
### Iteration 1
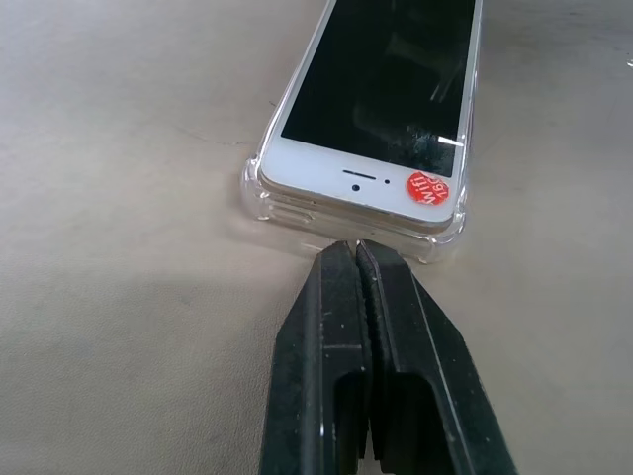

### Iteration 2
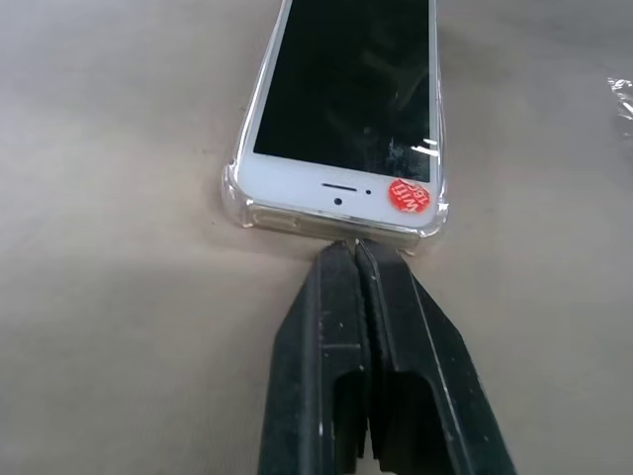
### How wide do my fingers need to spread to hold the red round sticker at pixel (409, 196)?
1.2 cm.

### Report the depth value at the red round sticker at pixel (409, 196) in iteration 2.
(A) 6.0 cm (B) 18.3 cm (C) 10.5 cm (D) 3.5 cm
C

